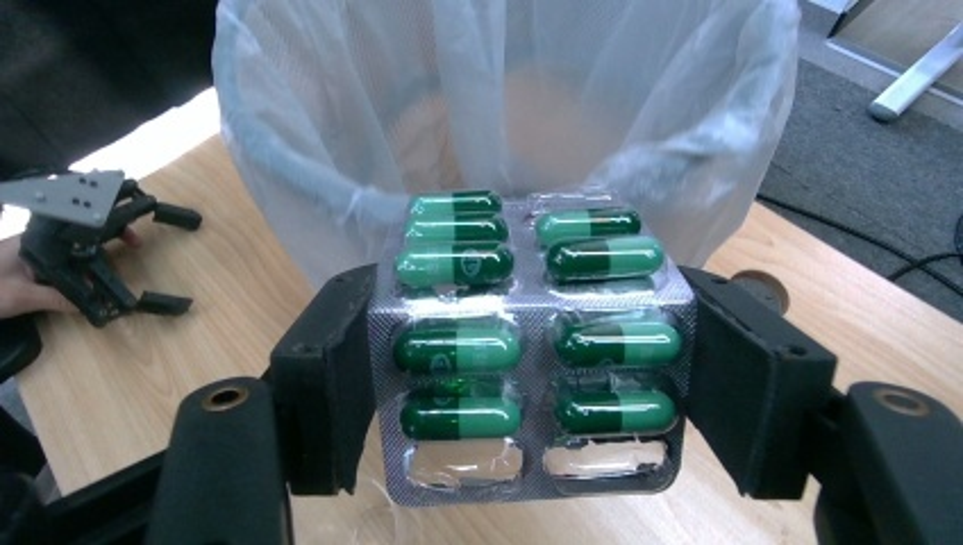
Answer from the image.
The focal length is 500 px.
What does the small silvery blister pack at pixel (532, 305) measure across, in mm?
56
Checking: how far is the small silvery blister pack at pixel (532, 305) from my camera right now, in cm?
8.4
